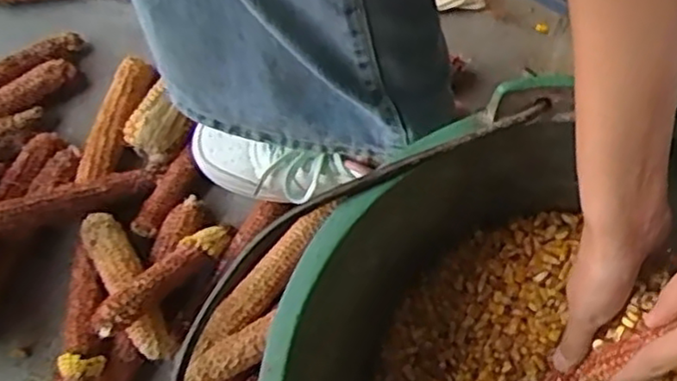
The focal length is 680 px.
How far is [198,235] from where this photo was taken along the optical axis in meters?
0.62

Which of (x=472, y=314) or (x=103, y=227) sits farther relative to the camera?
(x=103, y=227)

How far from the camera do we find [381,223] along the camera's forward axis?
0.39 metres

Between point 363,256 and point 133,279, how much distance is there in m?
0.26

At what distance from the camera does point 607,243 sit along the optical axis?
0.34 meters

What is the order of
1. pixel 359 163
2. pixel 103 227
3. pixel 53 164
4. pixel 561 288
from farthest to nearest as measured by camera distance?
pixel 53 164 > pixel 103 227 > pixel 359 163 > pixel 561 288

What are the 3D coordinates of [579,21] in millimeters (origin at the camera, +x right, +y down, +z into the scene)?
(116, -81, 310)

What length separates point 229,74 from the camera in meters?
0.47

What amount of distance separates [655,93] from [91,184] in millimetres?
509

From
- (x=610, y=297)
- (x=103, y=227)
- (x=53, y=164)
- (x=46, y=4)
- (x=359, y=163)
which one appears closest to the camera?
(x=610, y=297)

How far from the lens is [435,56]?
1.471 feet

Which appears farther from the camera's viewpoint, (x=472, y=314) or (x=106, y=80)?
(x=106, y=80)

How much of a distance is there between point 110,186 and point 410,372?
32.8cm

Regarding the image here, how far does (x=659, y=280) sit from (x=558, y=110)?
4.58 inches

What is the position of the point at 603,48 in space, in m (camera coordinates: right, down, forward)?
(0.126, -0.068, 0.304)

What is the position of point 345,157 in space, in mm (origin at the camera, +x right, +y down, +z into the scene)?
(9, -24, 514)

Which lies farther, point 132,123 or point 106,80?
point 106,80

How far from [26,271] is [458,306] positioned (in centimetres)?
39.8

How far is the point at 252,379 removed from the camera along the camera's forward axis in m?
0.58

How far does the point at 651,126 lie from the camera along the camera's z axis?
314 millimetres

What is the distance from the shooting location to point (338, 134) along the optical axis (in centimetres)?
48.6

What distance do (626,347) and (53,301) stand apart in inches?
20.42

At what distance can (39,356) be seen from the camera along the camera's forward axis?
657mm
